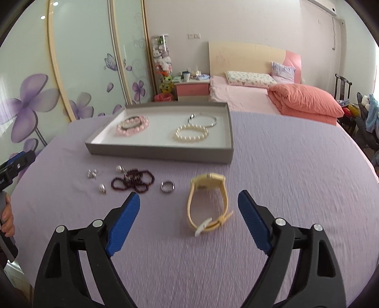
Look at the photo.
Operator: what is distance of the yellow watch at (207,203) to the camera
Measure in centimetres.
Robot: 19.6 centimetres
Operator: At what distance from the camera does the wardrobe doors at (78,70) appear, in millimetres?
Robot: 712 millimetres
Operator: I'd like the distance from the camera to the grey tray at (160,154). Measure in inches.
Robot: 10.1 inches
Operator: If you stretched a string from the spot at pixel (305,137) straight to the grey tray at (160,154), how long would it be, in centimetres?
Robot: 35.5 centimetres
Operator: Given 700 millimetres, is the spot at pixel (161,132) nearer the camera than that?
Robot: yes
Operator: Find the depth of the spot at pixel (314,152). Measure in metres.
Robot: 0.247 metres
